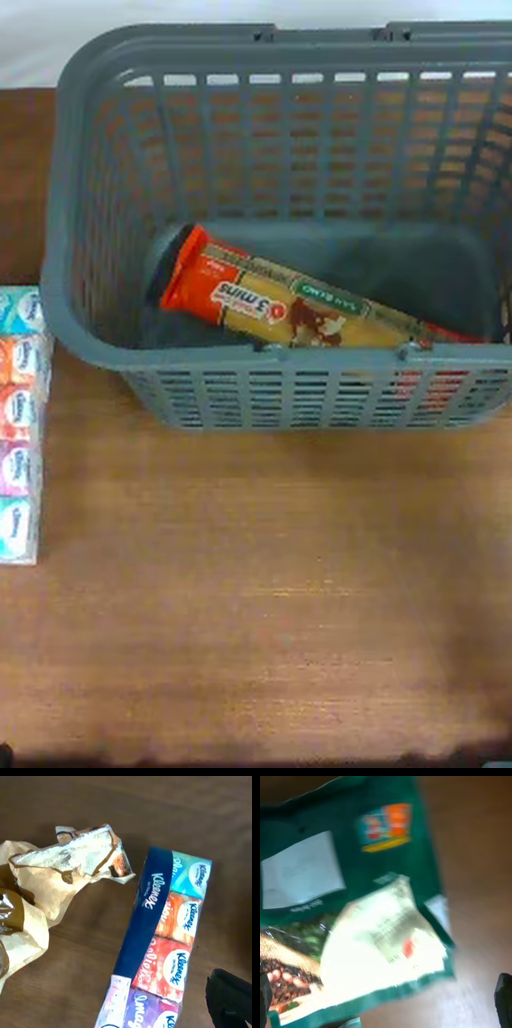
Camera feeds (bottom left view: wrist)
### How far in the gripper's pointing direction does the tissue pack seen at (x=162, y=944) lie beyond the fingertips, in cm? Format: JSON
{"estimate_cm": 10.8}

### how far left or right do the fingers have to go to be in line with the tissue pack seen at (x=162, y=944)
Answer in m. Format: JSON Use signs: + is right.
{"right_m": 0.061}

